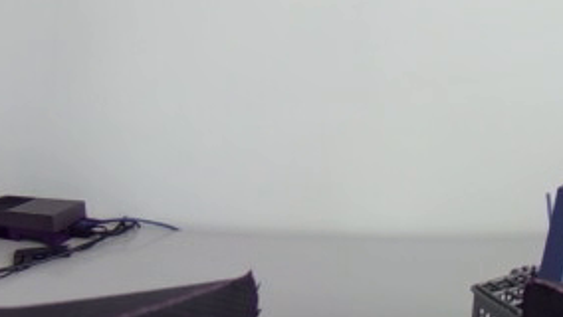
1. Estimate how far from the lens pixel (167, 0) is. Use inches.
Roughly 31.8 inches.
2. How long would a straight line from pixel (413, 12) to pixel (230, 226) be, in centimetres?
About 51.2 centimetres.
